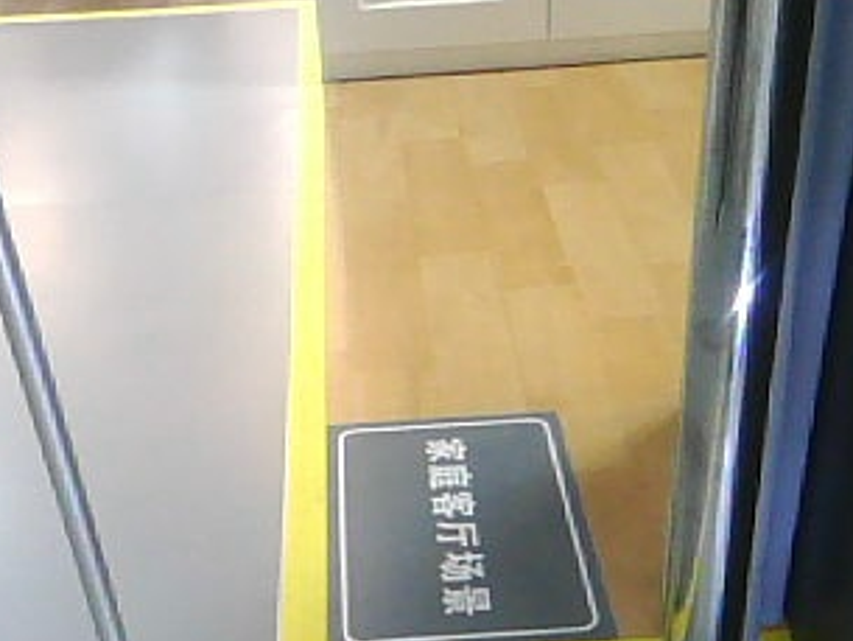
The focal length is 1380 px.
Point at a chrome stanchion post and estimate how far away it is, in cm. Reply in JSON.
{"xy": [725, 401], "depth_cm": 95.7}
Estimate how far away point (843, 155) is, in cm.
111.3
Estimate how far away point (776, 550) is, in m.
1.335
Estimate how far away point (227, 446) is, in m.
1.809
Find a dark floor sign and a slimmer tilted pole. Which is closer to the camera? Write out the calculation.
Dark floor sign: pixel (465, 538), depth ≈ 161.3 cm
Slimmer tilted pole: pixel (15, 314), depth ≈ 99.7 cm
Comparison: 99.7 < 161.3
Answer: slimmer tilted pole
